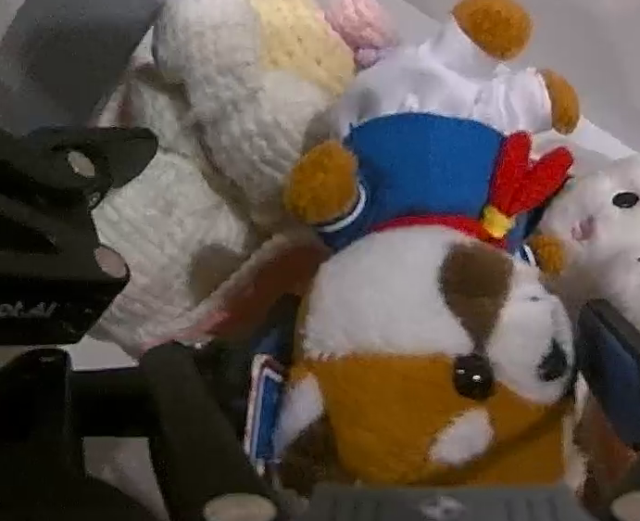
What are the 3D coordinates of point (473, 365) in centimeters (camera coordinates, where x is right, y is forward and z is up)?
(2.4, 11.0, -1.7)

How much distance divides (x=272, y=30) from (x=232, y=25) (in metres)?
0.01

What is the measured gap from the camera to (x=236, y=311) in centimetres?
19.7

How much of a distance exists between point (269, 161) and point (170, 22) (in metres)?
0.05

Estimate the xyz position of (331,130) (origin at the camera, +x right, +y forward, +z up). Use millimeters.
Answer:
(2, 162, 31)

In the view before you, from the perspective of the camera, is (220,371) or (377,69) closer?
(220,371)

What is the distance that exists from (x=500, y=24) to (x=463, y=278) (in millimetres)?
60

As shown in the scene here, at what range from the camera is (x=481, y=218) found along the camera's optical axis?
138 mm

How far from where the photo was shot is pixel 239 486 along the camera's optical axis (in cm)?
6.7

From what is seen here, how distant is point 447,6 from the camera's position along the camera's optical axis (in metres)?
0.25

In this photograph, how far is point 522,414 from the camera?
10.9 centimetres

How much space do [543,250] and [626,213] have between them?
0.02 meters

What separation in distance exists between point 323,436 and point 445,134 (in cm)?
6.5

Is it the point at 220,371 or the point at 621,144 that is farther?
the point at 621,144

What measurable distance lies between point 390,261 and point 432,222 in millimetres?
16

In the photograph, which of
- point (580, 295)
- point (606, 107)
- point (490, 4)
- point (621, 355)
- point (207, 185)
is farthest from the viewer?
point (606, 107)

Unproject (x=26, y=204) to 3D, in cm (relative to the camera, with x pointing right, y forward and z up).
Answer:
(-5.5, 12.1, 0.8)

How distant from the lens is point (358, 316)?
118 mm

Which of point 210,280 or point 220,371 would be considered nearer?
point 220,371

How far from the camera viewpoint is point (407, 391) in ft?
0.36

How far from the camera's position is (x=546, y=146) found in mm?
160

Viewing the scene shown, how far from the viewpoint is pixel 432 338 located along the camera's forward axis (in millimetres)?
112

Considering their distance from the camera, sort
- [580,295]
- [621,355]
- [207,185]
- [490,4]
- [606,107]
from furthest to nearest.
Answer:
[606,107], [207,185], [580,295], [490,4], [621,355]
